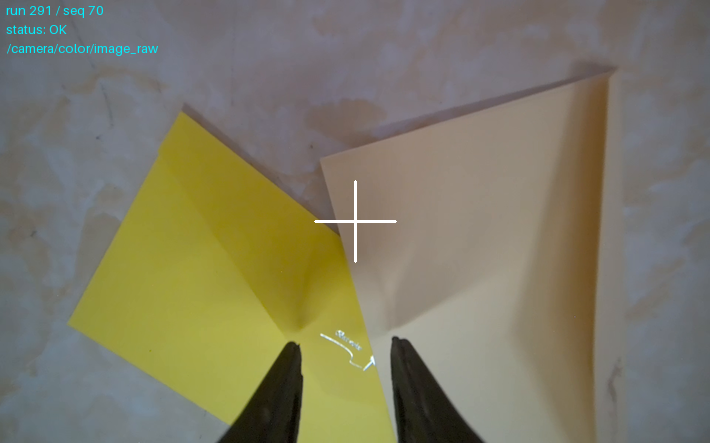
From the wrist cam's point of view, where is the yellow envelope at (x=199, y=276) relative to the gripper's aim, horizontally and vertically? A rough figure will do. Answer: 3 in to the left, 1 in up
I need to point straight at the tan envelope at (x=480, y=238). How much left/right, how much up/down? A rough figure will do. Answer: 2 in to the right, 1 in up
